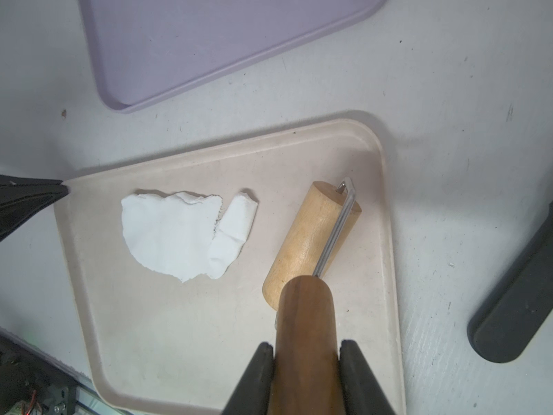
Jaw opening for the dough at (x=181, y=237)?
I'd put it at 8.7 centimeters.

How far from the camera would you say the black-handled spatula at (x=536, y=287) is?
15.7 centimeters from the camera.

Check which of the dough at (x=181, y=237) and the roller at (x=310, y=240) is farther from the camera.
The more distant is the dough.

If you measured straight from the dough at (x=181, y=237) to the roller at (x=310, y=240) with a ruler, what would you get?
About 16.2 centimeters apart.

